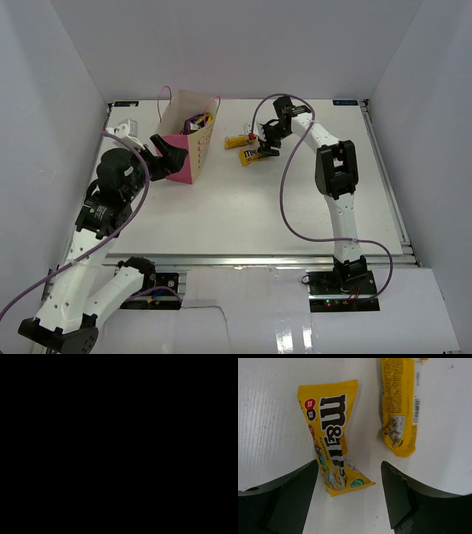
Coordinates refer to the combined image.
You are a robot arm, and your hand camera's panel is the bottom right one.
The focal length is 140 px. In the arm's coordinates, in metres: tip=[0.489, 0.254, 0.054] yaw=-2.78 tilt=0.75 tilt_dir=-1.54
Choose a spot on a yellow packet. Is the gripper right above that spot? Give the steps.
Yellow packet: at (333, 431)
Going straight down, the gripper lands at: (348, 463)
Gap right in the picture ≈ -0.016 m
Gap up in the picture ≈ 0.034 m
Picture right, in the arm's axes = (cos(yaw), sin(yaw)) = (cos(-2.78), sin(-2.78)) = (-0.935, -0.354)
Picture up, in the arm's axes = (-sin(yaw), cos(yaw)) = (0.354, -0.935)
Move = gap right · picture right + gap up · picture up = -0.016 · (-0.935, -0.354) + 0.034 · (0.354, -0.935) = (0.027, -0.026) m
Goal = tip + move = (0.489, 0.254) + (0.027, -0.026) = (0.516, 0.228) m
Distance to move = √(0.027² + (-0.026)²) = 0.037 m
Lined up (within 0.02 m)? 0.037 ≥ 0.02, so no
